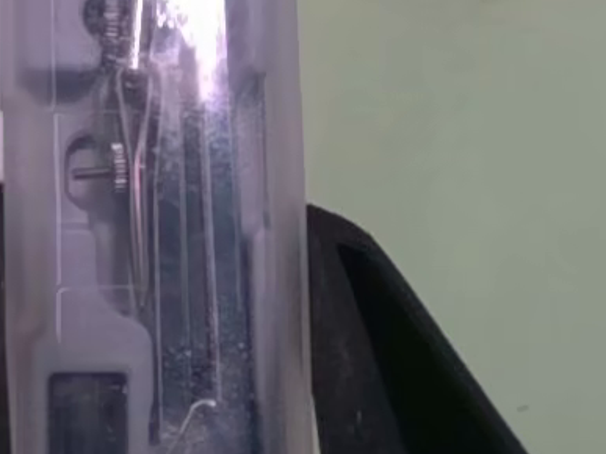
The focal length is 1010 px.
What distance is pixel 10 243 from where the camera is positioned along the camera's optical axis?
0.140 metres

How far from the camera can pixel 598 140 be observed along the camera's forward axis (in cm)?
34.8

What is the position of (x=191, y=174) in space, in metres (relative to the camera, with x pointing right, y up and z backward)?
(-0.017, 0.008, -0.148)

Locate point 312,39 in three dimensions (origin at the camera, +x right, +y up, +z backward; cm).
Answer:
(0.1, 6.5, -36.5)

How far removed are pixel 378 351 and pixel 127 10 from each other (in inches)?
2.40

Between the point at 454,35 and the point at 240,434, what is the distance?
9.65 inches

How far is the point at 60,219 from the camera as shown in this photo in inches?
5.59

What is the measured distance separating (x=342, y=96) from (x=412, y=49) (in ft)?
0.094

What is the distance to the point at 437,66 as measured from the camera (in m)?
0.360

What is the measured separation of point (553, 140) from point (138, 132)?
0.227 meters

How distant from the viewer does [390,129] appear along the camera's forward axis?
0.353 metres

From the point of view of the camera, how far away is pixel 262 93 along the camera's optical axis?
0.155 metres

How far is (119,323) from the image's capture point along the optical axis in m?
0.142

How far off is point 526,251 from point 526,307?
0.060 feet

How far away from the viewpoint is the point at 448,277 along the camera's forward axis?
0.334 m

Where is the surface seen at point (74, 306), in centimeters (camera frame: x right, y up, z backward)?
(-3.2, -1.1, -14.0)

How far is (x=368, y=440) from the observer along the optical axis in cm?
12.4
